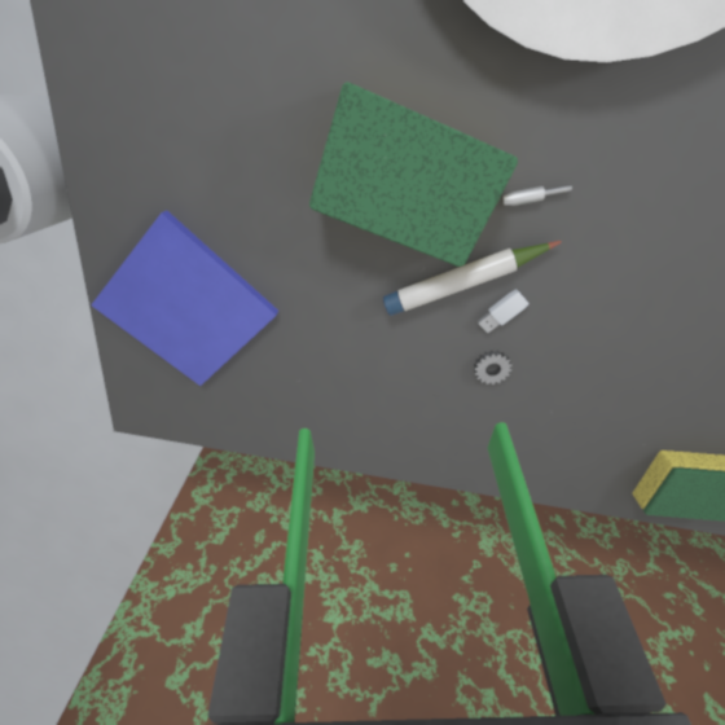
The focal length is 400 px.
1. Closer to the jaws, the sponge seen at <408, 176> or is it the tile seen at <184, 301>?
[a] the tile
[b] the sponge
[b] the sponge
2. Left or right of the gripper: the marker seen at <462, 277>?
[a] right
[b] left
[a] right
3. The gear seen at <496, 373> closer than 10 cm to the fingertips?
[a] Yes
[b] No
[b] No
